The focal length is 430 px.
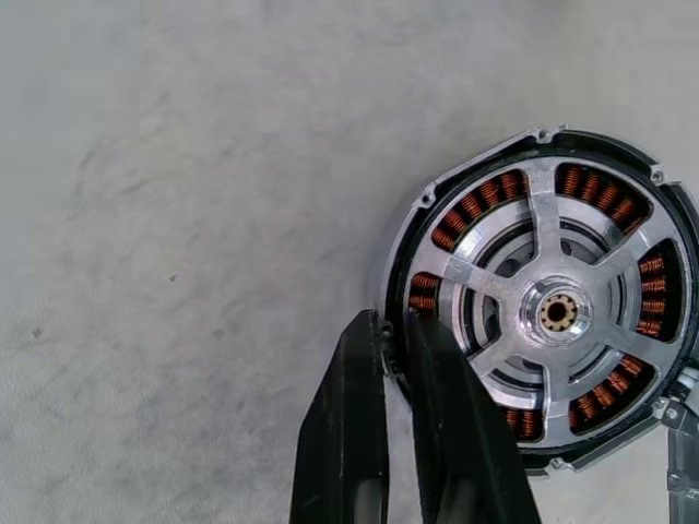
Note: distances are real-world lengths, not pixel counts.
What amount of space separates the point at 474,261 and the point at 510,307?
1.3 centimetres

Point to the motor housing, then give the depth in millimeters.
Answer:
(542, 317), 97 millimeters

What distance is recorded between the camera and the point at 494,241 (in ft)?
0.332

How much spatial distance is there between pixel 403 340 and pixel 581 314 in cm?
4.1

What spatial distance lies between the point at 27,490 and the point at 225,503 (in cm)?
4.8

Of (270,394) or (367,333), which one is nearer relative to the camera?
(367,333)

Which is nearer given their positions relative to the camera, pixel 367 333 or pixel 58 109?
pixel 367 333

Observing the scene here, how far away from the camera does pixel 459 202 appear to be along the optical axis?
100mm

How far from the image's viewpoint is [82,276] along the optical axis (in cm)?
11.1

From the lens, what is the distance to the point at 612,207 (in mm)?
102

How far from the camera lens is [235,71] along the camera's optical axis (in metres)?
0.123

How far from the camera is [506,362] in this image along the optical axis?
0.333ft

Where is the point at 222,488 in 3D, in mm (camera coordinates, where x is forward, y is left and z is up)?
(117, 33, -62)

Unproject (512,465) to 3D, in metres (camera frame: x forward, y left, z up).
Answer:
(0.061, -0.024, -0.029)

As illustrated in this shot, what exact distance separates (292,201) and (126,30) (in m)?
0.063

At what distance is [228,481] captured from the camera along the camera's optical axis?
0.385ft

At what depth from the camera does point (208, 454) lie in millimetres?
117
